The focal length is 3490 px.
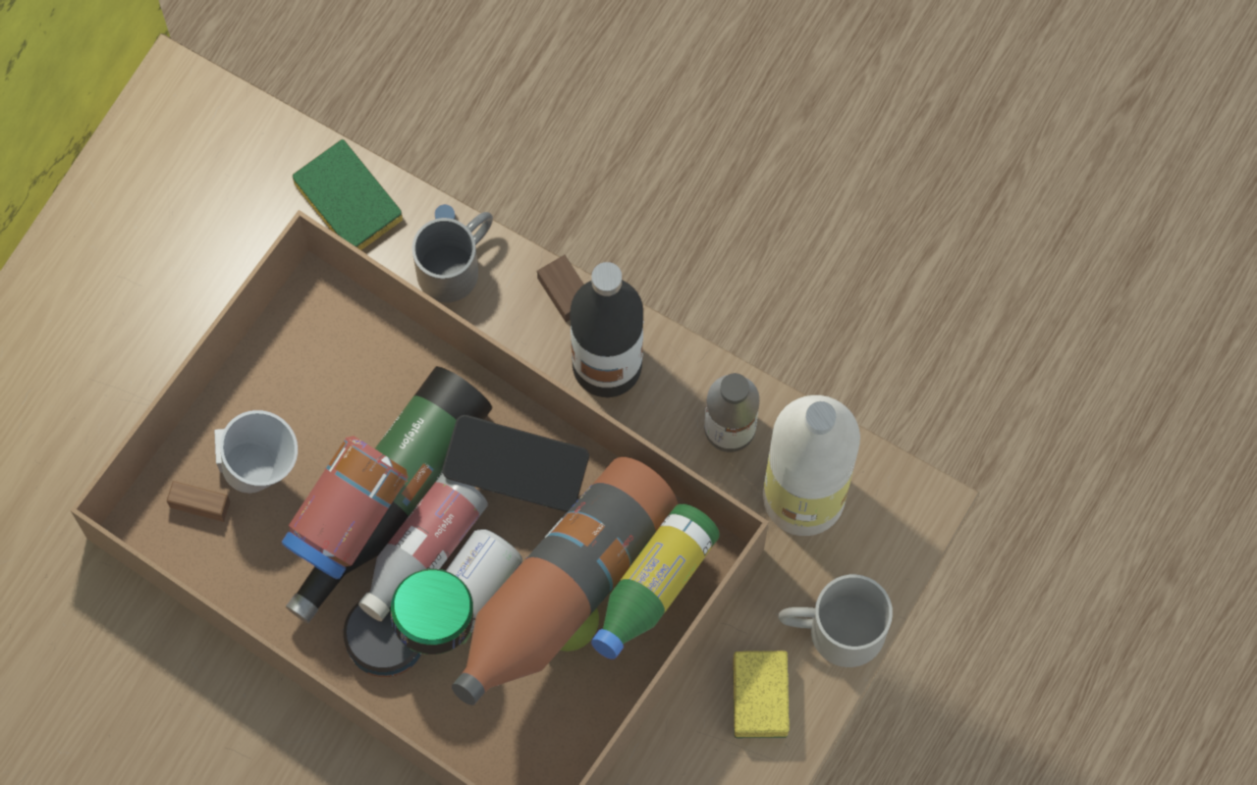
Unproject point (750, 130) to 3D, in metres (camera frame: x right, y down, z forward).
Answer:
(0.165, -0.352, 4.699)

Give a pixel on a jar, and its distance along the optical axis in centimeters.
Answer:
(345,506), 356.7 centimeters

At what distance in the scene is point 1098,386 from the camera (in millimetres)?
4599

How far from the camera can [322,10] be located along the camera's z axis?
15.568 ft

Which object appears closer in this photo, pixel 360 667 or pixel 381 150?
pixel 360 667

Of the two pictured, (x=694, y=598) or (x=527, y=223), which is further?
(x=527, y=223)

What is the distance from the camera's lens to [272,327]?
3.779 meters

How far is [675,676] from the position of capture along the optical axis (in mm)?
3673

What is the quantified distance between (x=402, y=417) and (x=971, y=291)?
46.74 inches

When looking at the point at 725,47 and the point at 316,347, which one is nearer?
the point at 316,347

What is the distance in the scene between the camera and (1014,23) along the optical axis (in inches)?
186.80

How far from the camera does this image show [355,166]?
3.808m

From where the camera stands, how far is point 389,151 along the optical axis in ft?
15.379

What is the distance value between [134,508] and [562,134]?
1168 mm

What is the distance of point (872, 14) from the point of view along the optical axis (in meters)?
4.747

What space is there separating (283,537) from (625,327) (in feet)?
1.474

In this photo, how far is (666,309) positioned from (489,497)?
3.113 feet

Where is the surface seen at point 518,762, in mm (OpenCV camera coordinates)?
(-115, 387, 3645)
